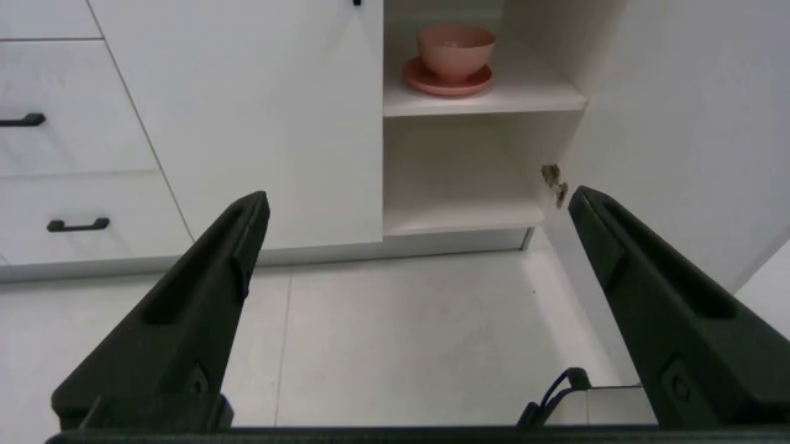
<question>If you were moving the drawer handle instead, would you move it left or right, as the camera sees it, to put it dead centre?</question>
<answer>Right</answer>
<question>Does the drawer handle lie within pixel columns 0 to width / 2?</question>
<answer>Yes</answer>
